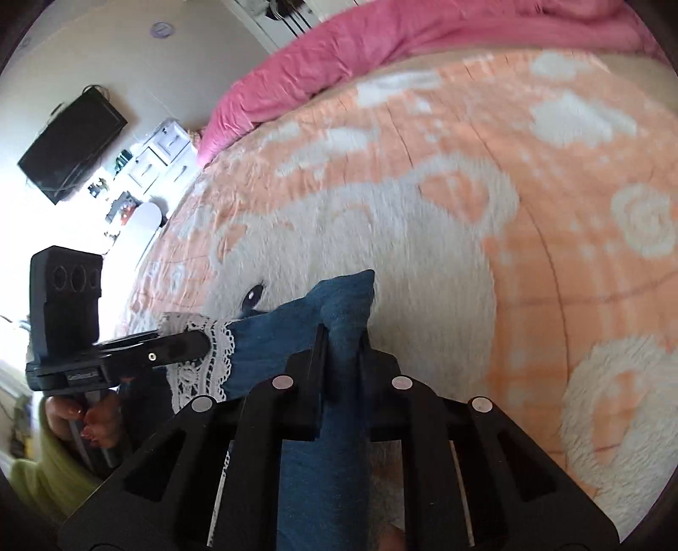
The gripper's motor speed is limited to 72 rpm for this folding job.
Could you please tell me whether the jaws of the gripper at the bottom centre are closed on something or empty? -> Closed on some fabric
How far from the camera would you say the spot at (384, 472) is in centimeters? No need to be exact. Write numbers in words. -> Ten centimetres
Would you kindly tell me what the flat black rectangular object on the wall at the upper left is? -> It looks like a wall-mounted television or monitor screen.
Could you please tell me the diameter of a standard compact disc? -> A standard compact disc is 12 centimetres in diameter.
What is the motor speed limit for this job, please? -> The motor speed limit is 72 rpm.
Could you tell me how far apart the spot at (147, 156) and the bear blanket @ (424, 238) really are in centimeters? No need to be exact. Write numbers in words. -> One hundred sixty-seven centimetres
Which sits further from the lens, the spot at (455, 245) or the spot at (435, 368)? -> The spot at (455, 245)
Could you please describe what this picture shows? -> A black gripper holds a piece of blue fabric with white lace trim over a bed, while a hand with painted nails holds another black gripper device at the left.
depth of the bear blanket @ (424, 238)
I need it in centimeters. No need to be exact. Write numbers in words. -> Eighteen centimetres
